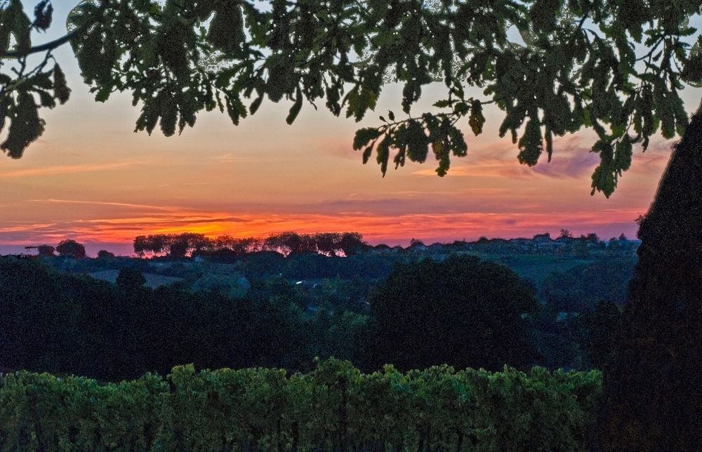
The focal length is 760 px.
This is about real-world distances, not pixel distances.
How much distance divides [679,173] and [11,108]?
386cm

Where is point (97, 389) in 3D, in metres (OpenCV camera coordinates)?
(-3.67, 2.37, 10.95)

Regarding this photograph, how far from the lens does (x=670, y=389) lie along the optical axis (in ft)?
14.6

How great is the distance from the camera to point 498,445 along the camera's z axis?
32.4 feet

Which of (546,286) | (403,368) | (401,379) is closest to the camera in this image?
(401,379)

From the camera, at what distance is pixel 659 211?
15.6 feet

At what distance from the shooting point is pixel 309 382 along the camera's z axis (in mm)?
10367

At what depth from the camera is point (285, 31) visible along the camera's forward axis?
167 inches

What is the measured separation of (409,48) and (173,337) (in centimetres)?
3174

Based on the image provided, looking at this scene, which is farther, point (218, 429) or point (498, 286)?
point (498, 286)

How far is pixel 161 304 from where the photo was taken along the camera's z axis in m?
36.5

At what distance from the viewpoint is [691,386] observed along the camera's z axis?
4414 mm

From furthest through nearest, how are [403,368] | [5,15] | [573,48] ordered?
[403,368] → [573,48] → [5,15]

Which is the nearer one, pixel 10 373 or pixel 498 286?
pixel 10 373

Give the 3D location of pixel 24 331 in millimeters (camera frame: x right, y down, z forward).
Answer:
(-15395, 4988, 35656)

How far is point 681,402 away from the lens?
442cm

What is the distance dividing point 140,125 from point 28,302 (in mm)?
34864

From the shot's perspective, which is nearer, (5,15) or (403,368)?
(5,15)

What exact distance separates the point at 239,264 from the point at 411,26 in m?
50.0

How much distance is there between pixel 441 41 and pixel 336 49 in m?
0.87

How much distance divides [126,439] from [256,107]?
24.8ft

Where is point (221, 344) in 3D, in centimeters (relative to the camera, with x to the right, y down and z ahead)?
(-607, 557, 3538)

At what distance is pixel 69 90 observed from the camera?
3.70m
